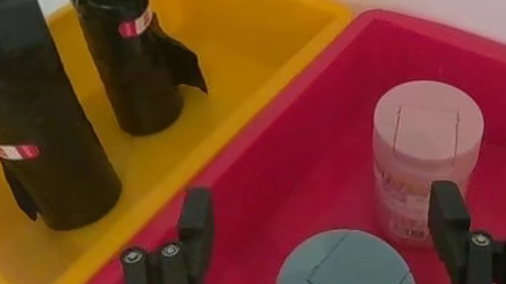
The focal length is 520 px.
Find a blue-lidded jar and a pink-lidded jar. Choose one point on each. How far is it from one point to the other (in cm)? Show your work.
Blue-lidded jar: at (346, 272), depth: about 18.2 cm
Pink-lidded jar: at (427, 161), depth: about 22.1 cm
Offset in the image plane: about 5.1 cm
Depth offset = 22.1 - 18.2 = 3.9 cm
Straight-line distance = sqrt(offset in the image plane^2 + depth offset^2) = sqrt(5.1^2 + 3.9^2) = 6.4 cm
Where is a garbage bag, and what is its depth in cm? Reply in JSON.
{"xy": [26, 105], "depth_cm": 23.1}
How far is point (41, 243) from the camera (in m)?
0.291
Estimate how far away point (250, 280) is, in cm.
26.6
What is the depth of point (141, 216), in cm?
22.1
